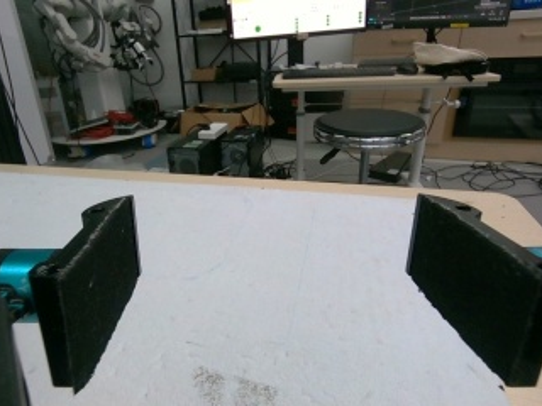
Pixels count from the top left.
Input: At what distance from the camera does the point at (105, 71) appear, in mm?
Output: 2902
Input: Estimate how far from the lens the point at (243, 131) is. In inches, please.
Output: 79
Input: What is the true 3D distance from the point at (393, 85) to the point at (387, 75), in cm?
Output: 9
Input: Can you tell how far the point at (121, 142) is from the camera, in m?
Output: 3.07
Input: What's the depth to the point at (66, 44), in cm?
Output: 246
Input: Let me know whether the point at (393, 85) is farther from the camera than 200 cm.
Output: No.
